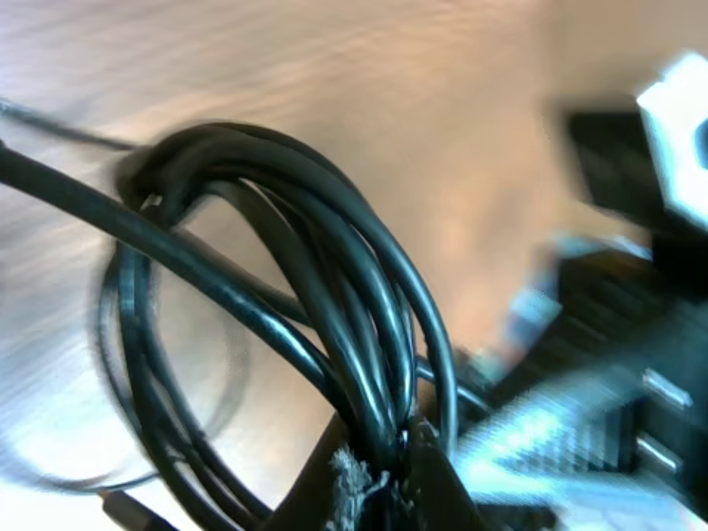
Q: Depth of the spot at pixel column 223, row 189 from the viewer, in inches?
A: Approximately 3.4 inches.
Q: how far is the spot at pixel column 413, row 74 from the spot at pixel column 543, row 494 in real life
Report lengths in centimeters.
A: Just about 42.5 centimeters.
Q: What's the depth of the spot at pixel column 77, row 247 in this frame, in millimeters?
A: Its depth is about 257 millimeters.
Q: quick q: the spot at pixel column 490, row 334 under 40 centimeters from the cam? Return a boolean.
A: False
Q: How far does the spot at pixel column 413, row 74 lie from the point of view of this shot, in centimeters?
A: Depth: 46.9 centimeters.
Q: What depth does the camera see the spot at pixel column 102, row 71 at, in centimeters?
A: Roughly 25.8 centimeters from the viewpoint.
